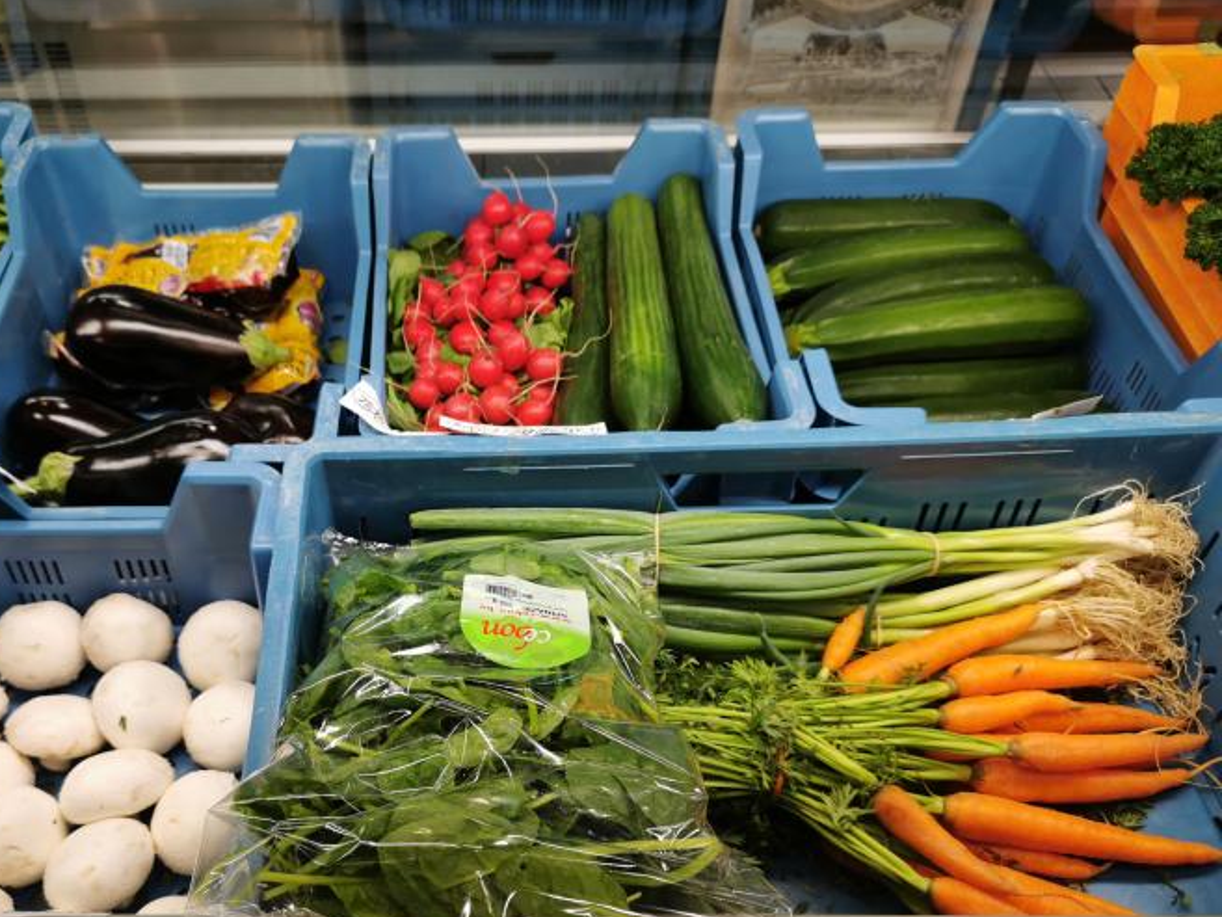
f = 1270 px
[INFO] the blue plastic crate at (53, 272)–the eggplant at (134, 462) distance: 233 mm
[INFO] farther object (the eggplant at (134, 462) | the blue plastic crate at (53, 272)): The blue plastic crate
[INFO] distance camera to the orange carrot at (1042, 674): 687 mm
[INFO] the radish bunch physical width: 113 mm
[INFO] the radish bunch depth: 891 mm
